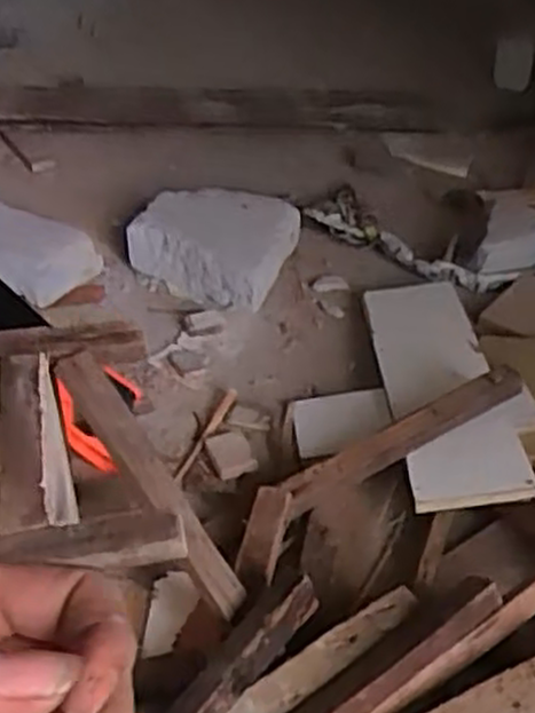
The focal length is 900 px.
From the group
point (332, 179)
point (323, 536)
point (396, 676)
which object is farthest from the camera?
point (332, 179)

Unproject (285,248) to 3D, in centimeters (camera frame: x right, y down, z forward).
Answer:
(2.6, -14.0, 121.3)

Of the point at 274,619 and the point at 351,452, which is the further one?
the point at 351,452

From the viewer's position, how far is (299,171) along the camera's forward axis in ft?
4.960

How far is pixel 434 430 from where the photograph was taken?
897 mm

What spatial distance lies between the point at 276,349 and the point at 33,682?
92.3 cm

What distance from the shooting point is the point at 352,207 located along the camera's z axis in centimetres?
131.9

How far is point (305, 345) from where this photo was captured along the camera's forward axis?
1.123 m

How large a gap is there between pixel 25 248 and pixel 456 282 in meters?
0.563

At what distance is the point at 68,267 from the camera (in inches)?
46.39

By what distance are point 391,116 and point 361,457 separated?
0.873 metres

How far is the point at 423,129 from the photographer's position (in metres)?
1.598

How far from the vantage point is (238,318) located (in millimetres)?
1152

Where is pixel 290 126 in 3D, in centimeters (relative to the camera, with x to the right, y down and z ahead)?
(4.2, -39.0, 159.0)

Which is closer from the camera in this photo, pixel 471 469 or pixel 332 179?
pixel 471 469

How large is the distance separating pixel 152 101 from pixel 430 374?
82.9 cm

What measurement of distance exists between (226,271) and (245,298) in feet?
0.137

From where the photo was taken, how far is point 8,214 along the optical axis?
3.981 feet

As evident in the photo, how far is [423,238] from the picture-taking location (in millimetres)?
1416

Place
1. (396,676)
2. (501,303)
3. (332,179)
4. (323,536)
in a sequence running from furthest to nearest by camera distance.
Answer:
(332,179) > (501,303) > (323,536) > (396,676)

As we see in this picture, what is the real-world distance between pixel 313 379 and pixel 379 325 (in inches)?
4.70

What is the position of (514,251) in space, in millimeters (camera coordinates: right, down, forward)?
(333, -140, 1212)

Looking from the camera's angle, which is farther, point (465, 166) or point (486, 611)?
point (465, 166)
